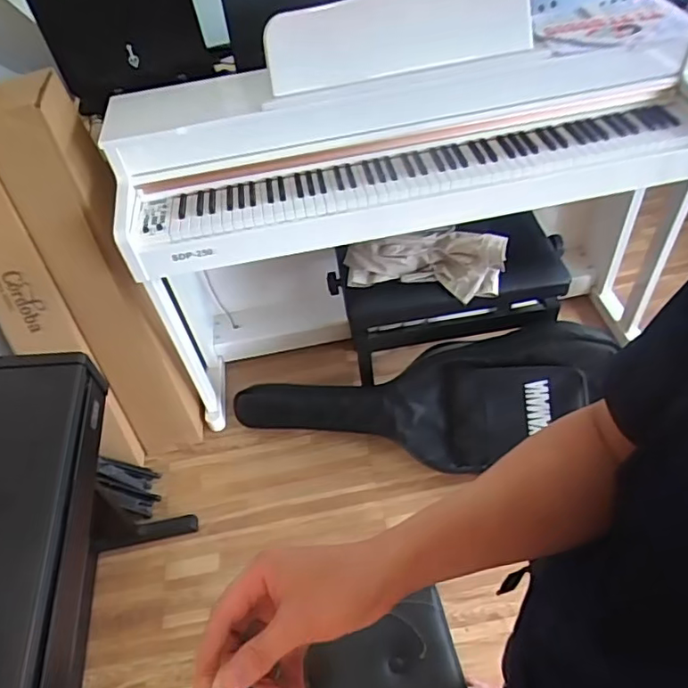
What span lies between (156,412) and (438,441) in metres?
0.807

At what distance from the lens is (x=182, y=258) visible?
1.253 meters

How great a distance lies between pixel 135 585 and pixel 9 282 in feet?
2.725

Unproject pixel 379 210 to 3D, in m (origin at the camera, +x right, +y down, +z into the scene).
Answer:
(0.077, -0.291, 1.219)

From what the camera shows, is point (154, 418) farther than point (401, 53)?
Yes

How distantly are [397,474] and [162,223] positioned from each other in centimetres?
90.5

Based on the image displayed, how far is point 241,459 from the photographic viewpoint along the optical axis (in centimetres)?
167.3

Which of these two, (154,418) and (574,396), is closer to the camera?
(574,396)

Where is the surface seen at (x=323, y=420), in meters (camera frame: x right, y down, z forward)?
(-0.055, 0.205, 1.526)

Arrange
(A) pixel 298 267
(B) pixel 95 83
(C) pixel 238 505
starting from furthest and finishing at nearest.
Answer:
(A) pixel 298 267 > (C) pixel 238 505 > (B) pixel 95 83

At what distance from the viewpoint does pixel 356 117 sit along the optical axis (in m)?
1.241

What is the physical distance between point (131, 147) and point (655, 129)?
116.3 centimetres

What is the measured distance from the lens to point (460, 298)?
4.271 feet

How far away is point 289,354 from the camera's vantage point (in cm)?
186.4

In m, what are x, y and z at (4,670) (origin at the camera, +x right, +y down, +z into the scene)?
(-0.456, 0.437, 0.759)

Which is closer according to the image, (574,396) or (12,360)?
(12,360)

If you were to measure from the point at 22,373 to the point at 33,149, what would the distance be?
1.733 ft

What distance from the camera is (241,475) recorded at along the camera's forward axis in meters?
1.644

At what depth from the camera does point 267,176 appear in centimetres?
130.4

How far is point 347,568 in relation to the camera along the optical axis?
14.92 inches

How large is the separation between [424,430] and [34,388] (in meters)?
0.926

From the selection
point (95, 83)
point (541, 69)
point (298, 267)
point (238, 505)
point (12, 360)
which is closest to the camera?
point (12, 360)

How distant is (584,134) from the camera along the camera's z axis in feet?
4.279
